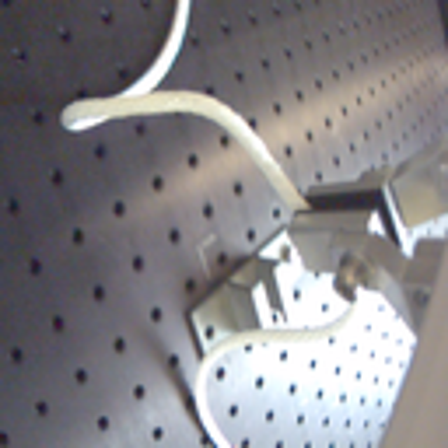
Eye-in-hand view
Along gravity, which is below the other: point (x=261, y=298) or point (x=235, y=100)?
Point (x=235, y=100)
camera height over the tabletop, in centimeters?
Approx. 18.4cm
